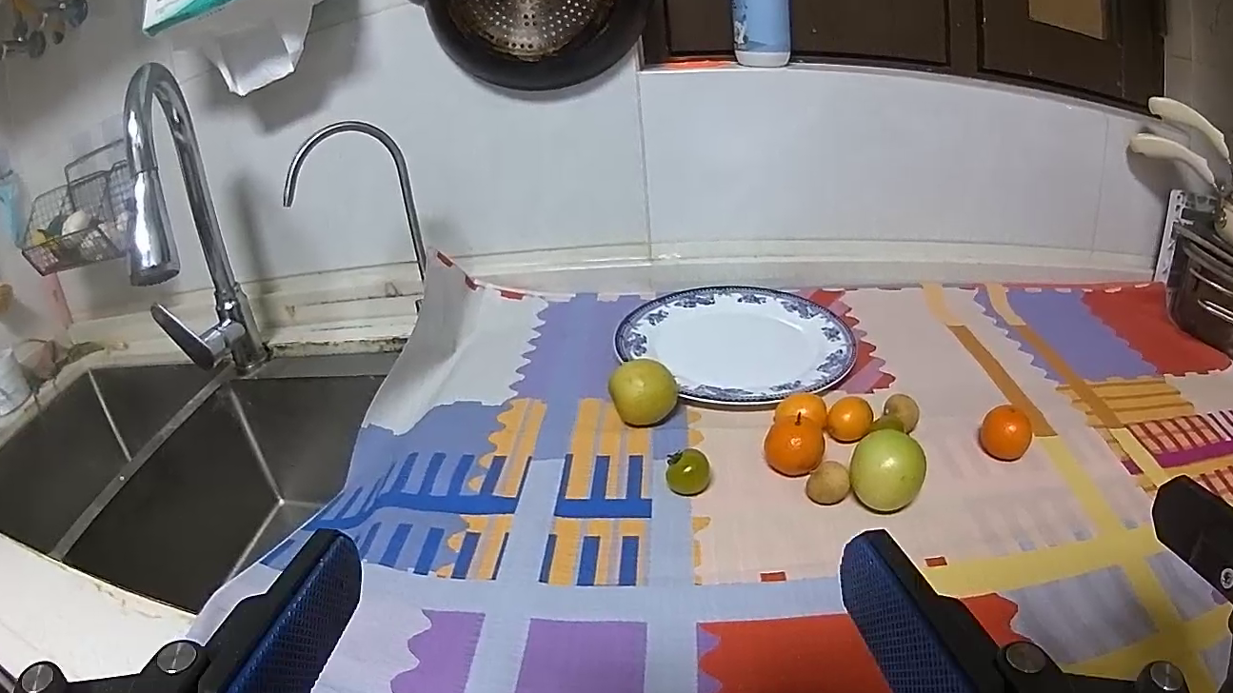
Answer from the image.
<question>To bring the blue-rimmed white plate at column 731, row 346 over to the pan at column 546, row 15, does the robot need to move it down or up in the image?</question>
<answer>Up.</answer>
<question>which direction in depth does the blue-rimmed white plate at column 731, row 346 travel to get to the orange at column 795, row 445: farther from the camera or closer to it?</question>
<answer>Closer.</answer>
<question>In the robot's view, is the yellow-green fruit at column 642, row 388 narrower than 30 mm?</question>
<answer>No.</answer>
